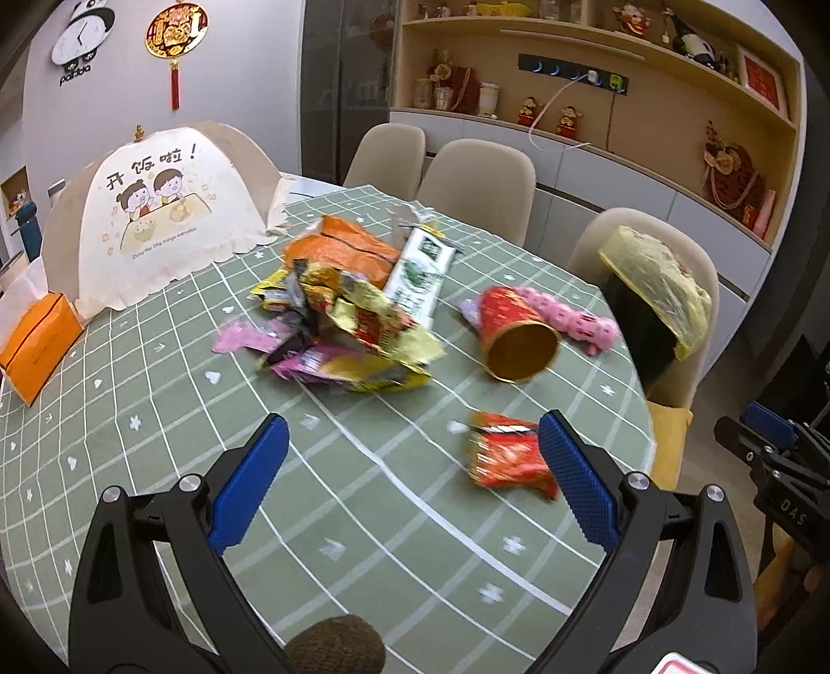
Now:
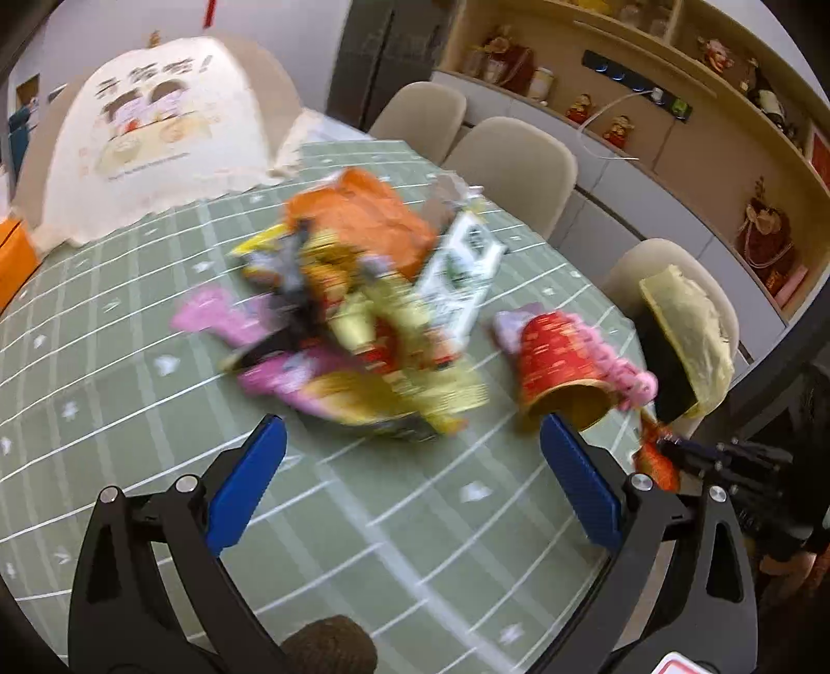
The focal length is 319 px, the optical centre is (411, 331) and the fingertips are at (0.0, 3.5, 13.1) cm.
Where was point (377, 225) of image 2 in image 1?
[352, 255]
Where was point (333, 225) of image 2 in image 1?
[319, 260]
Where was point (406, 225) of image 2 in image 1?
[374, 250]
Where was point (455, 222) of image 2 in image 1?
[410, 238]
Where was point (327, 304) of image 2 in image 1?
[322, 312]
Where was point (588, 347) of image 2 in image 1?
[545, 308]
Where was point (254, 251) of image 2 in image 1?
[266, 291]
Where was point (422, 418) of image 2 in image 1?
[400, 368]
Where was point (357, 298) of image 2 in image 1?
[341, 303]
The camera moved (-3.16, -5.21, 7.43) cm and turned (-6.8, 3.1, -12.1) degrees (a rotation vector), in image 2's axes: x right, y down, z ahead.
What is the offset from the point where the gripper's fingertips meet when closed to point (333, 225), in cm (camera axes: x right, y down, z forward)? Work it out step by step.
Match in image 1: (319, 260)
Lens distortion: small
Corrected for the turn = (319, 260) rotated by (6.8, -3.1, 12.1) degrees = (318, 197)
Disparity in y = 197 − 225 = -28 px
Pixels from centre = 197 − 331 = -134 px
Depth = (focal length × move down − pixels from centre × move ahead) ÷ disparity = (319 × (-5.21) − (-134) × 7.43) ÷ (-28) = (-1661.99 − (-995.62)) ÷ (-28) = -666.37 ÷ (-28) = 23.8 cm
Right of the camera ≈ -6.2 cm
Down from the camera ≈ -8.4 cm
From the fingertips = (right, down, depth) − fingertips = (-6.2, -8.4, 23.8) − (0.0, 3.5, 13.1) = (-6.2, -11.9, 10.7) cm
Between the fingers? no
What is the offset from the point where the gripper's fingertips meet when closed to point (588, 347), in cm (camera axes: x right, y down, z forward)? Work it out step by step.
Match in image 1: (545, 308)
Lens distortion: too large to triangulate
Depth ≈ 28.6 cm
Right of the camera ≈ 17.8 cm
Down from the camera ≈ 1.6 cm
From the fingertips = (right, down, depth) − fingertips = (17.8, 1.6, 28.6) − (0.0, 3.5, 13.1) = (17.8, -1.9, 15.5) cm
Between the fingers? no
